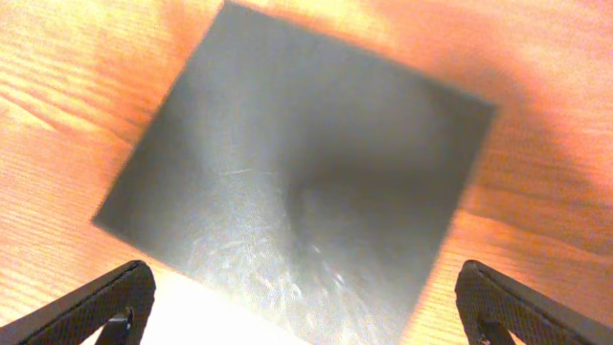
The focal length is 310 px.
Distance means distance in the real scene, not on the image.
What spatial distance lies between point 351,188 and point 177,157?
0.374ft

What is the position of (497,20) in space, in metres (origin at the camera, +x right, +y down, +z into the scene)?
(0.189, -0.147, 0.301)

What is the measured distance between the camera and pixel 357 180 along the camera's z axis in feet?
0.633

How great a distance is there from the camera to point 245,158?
0.656 feet

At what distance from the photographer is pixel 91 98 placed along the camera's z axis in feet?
1.013

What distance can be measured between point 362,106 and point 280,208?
0.085m

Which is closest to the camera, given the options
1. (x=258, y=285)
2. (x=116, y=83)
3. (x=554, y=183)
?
(x=258, y=285)

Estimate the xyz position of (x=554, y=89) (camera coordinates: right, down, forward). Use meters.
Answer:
(0.231, -0.075, 0.284)

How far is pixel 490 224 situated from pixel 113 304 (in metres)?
0.278

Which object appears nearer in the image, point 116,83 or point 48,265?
point 48,265

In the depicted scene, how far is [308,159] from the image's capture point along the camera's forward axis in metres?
0.197

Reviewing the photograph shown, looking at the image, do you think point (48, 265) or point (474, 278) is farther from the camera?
point (48, 265)

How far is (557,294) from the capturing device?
0.816 feet

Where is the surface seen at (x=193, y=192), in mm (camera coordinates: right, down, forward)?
(-70, 13, 198)

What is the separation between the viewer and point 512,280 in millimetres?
76

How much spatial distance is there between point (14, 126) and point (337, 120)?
1.074 feet

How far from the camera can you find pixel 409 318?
0.175 meters

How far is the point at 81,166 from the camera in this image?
0.295 meters

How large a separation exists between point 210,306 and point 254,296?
102 millimetres

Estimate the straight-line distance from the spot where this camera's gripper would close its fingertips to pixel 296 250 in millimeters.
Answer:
93

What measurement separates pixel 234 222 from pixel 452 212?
0.435 ft

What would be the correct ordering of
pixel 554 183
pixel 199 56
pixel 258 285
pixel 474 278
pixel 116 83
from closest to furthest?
pixel 474 278 → pixel 258 285 → pixel 199 56 → pixel 554 183 → pixel 116 83

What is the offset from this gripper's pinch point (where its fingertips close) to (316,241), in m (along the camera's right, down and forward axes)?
(0.008, 0.007, 0.092)

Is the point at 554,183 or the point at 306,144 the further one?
the point at 554,183

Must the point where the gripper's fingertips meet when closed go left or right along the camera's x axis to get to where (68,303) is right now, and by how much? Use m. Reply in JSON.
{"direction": "left", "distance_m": 0.050}

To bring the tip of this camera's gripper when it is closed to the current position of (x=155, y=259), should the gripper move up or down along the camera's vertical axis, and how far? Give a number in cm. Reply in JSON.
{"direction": "down", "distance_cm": 2.0}

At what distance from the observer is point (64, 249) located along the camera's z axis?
279 mm
